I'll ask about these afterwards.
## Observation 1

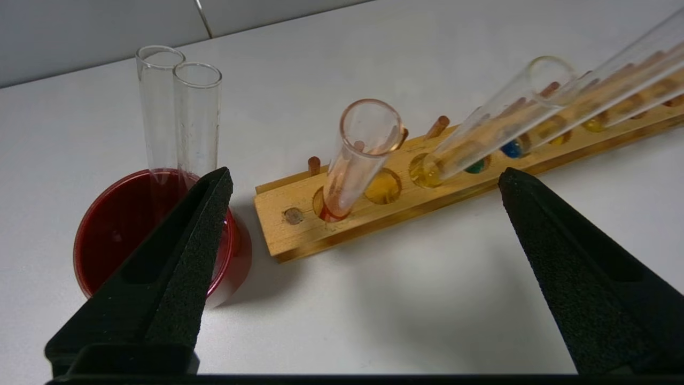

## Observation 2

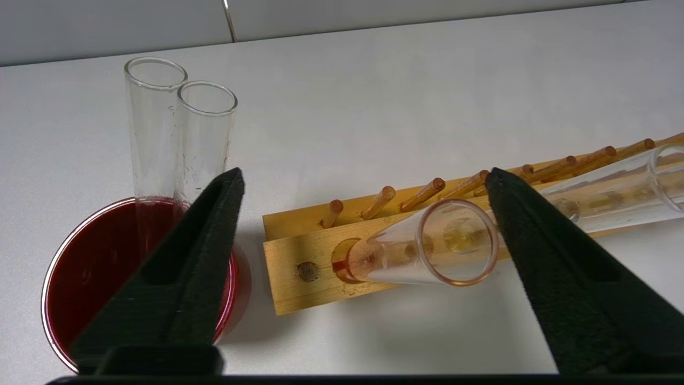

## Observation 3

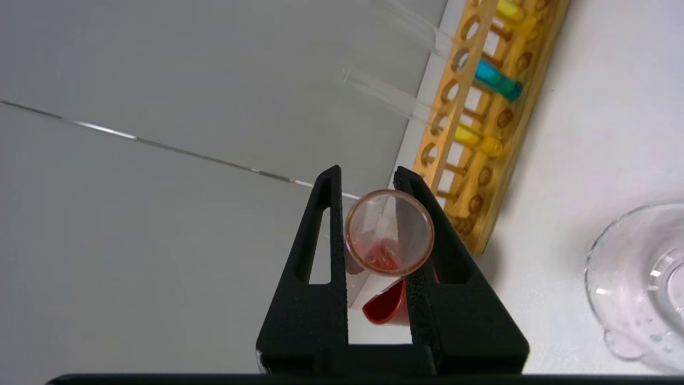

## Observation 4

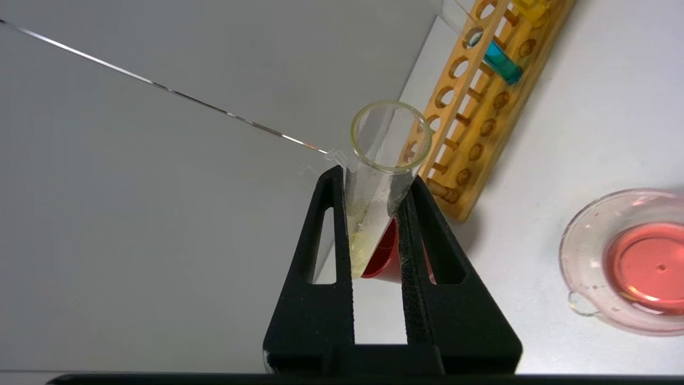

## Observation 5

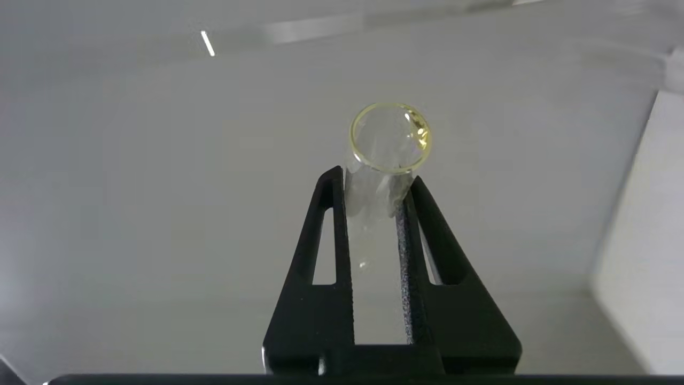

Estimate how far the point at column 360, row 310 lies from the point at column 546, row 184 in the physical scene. 34.1 cm
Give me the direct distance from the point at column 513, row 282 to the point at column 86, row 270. 68.6 cm
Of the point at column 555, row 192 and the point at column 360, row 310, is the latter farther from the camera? yes
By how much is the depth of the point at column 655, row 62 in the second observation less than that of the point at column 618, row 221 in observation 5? 8.6 cm
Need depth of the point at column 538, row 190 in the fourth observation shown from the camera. 31.7 cm
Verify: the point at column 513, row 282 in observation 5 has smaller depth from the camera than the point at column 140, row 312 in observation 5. yes
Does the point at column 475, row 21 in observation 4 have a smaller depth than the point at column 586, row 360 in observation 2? no
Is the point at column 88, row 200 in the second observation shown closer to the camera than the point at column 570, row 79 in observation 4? yes
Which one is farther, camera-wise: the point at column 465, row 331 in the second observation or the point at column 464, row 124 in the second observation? the point at column 464, row 124 in the second observation
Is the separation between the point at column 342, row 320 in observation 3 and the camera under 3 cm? no
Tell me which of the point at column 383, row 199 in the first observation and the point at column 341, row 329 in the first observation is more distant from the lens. the point at column 341, row 329 in the first observation
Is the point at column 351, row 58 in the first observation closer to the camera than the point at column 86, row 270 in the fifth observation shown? yes
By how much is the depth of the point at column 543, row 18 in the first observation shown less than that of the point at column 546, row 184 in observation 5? 7.4 cm
